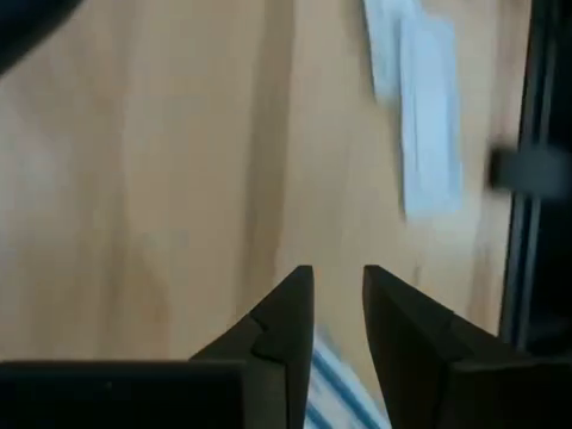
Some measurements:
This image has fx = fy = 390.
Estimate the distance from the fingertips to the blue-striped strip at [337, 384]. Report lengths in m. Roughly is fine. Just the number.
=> 0.08
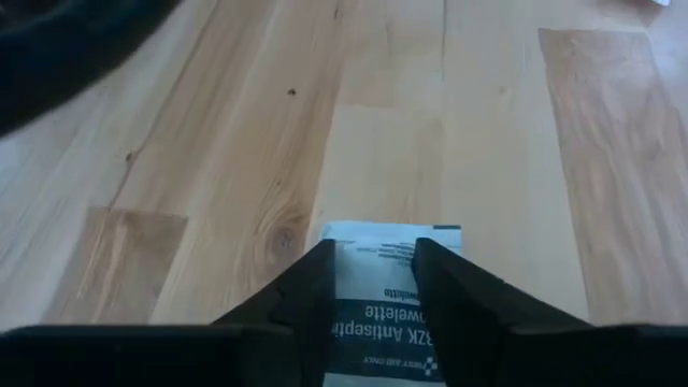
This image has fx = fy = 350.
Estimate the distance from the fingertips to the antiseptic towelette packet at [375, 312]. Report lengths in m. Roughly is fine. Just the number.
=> 0.02
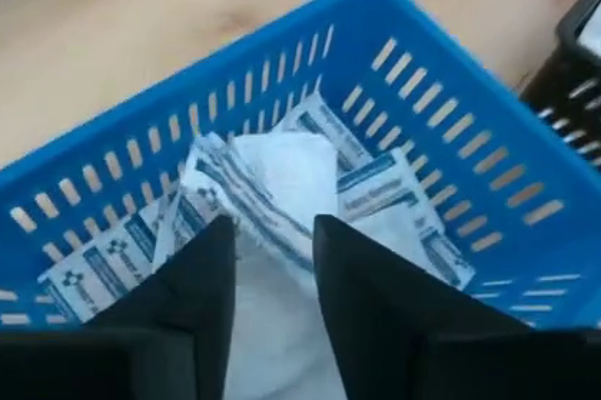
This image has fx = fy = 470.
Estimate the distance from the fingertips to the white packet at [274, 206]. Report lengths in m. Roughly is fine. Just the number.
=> 0.03
